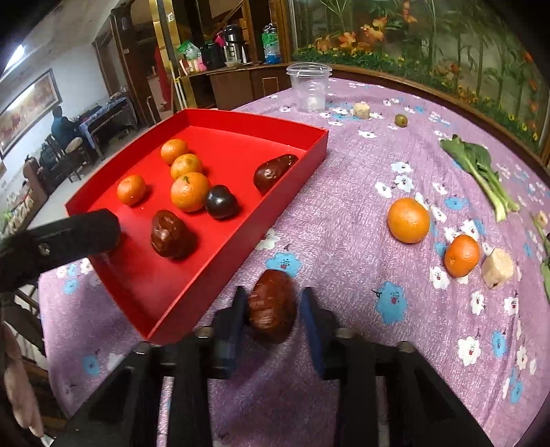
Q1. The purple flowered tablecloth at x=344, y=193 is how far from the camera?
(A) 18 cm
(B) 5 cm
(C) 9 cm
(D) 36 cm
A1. (A) 18 cm

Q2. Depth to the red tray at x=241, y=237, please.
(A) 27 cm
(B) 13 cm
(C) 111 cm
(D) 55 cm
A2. (B) 13 cm

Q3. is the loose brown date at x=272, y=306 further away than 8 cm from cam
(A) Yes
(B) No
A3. (A) Yes

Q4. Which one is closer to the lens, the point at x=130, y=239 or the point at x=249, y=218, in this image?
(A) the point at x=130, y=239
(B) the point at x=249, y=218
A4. (B) the point at x=249, y=218

